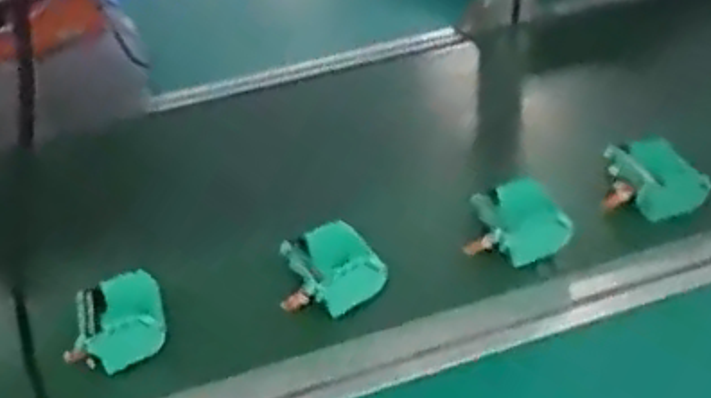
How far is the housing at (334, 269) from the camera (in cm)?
78.8
